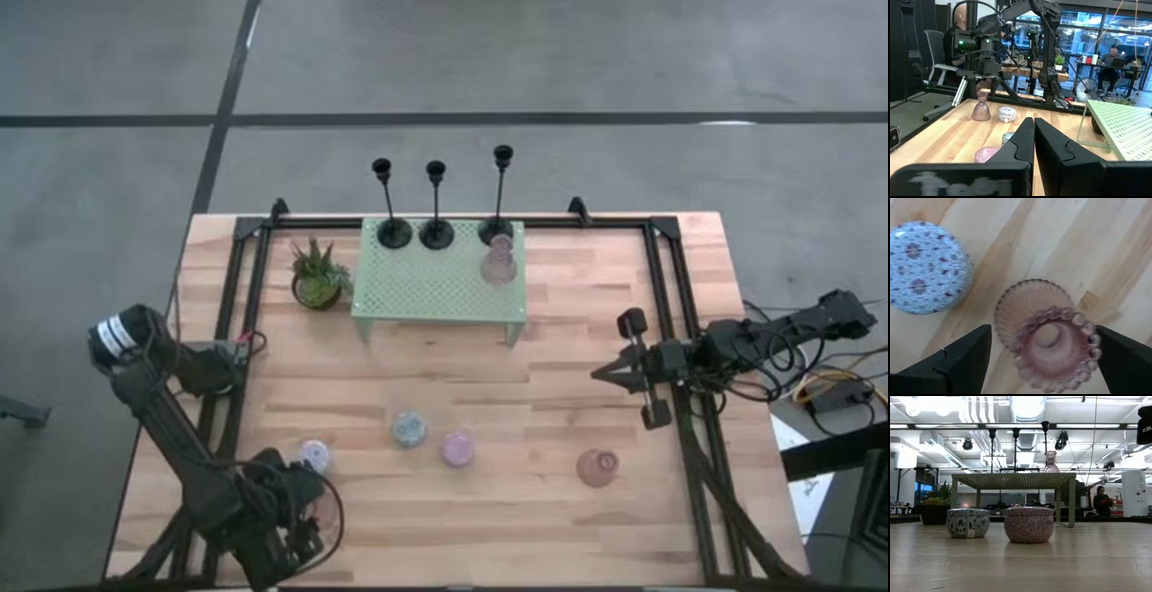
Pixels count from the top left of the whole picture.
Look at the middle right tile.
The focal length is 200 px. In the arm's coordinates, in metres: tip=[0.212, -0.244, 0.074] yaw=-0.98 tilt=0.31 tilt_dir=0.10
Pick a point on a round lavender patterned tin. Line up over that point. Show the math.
Round lavender patterned tin: pixel (921, 267)
Where the gripper would land: (1024, 314)
Gap right in the image ≈ -0.072 m
Gap up in the image ≈ 0.038 m
Image right, in the arm's axes = (cos(yaw), sin(yaw)) = (cos(-0.98), sin(-0.98)) = (0.557, -0.830)
Image up, in the arm's axes = (-sin(yaw), cos(yaw)) = (0.830, 0.557)
Move = gap right × image right + gap up × image up = -0.072 × (0.557, -0.830) + 0.038 × (0.830, 0.557) = (-0.009, 0.081) m
New position = tip + move = (0.212, -0.244) + (-0.009, 0.081) = (0.203, -0.163) m
Distance to move = √((-0.009)² + 0.081²) = 0.081 m
Already lined up (within 0.02 m)? 0.081 ≥ 0.02, so no
